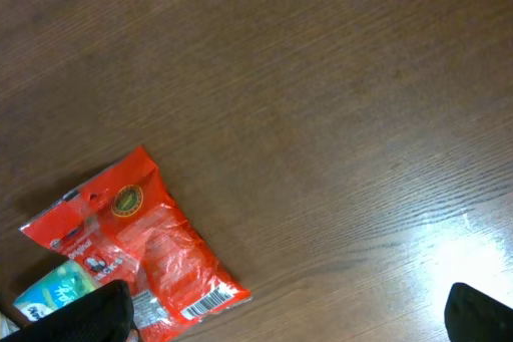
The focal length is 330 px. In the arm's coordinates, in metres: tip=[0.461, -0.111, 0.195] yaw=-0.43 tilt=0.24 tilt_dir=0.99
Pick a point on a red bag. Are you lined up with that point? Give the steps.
Red bag: pixel (135, 252)
Going straight down, the gripper lands at: (280, 176)
Gap right in the picture ~ -0.121 m
Gap up in the picture ~ -0.059 m
Picture right, in the arm's axes = (cos(yaw), sin(yaw)) = (cos(-0.43), sin(-0.43)) = (0.909, -0.417)
Picture up, in the arm's axes = (-sin(yaw), cos(yaw)) = (0.417, 0.909)
Move = gap right * picture right + gap up * picture up = -0.121 * (0.909, -0.417) + (-0.059) * (0.417, 0.909) = (-0.135, -0.003) m
Goal = tip + move = (0.461, -0.111) + (-0.135, -0.003) = (0.326, -0.114) m
Distance to move = sqrt((-0.135)**2 + (-0.003)**2) = 0.135 m
Lined up (within 0.02 m)? 0.135 >= 0.02, so no
